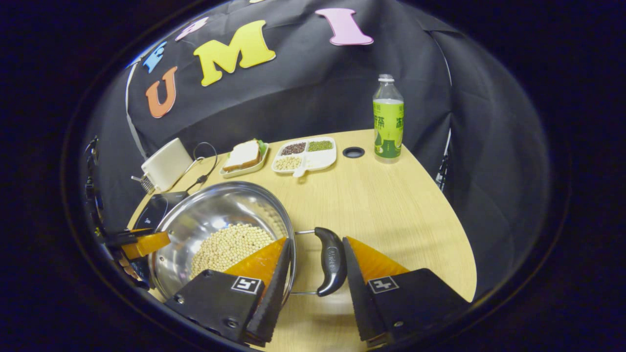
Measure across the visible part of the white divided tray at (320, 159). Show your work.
Physical size ≈ 16.8 cm
Opposite edges: (272, 164), (336, 150)
Size in the image = √((336 - 272)² + (164 - 150)²) = 66 px
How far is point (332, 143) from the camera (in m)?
0.414
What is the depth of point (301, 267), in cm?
17.8
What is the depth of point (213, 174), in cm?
45.3
